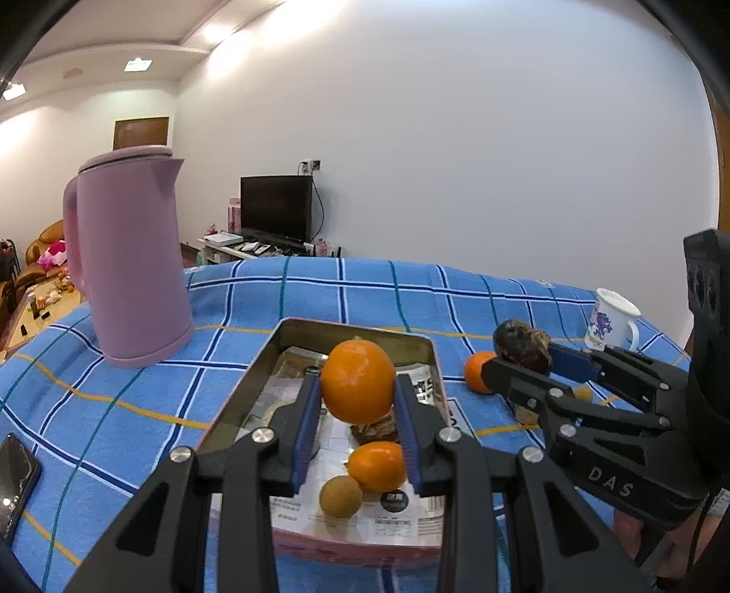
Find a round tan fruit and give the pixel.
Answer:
[341, 496]

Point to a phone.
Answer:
(14, 484)

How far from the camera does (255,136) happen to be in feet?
6.192

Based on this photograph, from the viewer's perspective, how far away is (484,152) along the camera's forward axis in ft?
3.622

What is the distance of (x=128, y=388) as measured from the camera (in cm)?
20.0

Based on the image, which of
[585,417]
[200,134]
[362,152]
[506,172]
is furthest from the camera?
[200,134]

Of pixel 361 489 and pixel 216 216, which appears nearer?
pixel 361 489

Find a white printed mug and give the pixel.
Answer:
(612,326)

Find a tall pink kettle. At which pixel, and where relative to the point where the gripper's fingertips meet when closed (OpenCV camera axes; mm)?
(130, 260), offset (-220, -85, 71)

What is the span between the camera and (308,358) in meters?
0.281

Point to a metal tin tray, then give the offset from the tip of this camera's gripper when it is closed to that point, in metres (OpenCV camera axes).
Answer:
(292, 347), offset (-0.068, 0.002, 0.156)

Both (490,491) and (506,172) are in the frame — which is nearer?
(490,491)

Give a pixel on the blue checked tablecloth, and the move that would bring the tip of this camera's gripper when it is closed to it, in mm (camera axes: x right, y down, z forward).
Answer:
[137, 388], offset (-217, 41, 75)

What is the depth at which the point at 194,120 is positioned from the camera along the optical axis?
235.7cm

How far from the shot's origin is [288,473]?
0.067 meters

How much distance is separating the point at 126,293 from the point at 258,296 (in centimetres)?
17.7

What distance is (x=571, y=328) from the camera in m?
0.397

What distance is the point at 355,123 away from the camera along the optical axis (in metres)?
1.411

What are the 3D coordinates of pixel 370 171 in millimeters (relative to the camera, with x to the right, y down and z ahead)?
(74, -822, 1482)

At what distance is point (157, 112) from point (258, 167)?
8.771 feet

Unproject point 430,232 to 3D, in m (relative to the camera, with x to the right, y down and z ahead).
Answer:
(0.387, -0.426, 1.415)

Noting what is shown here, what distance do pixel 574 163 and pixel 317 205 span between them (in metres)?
1.562

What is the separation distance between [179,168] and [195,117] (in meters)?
3.520
